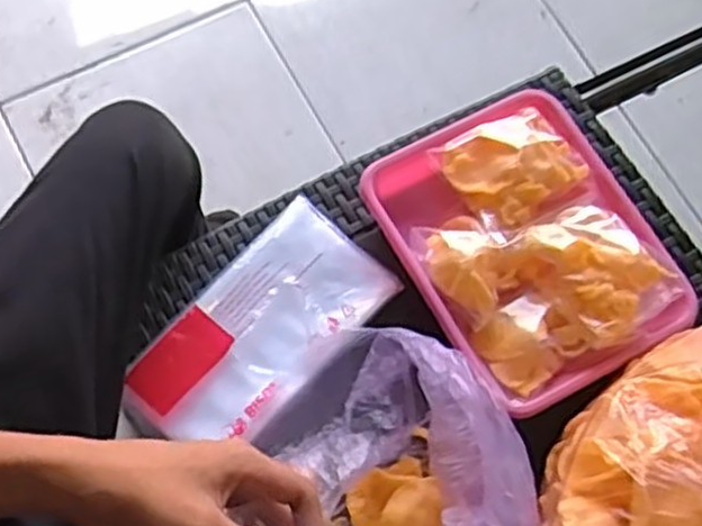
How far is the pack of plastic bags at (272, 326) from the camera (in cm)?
62.0
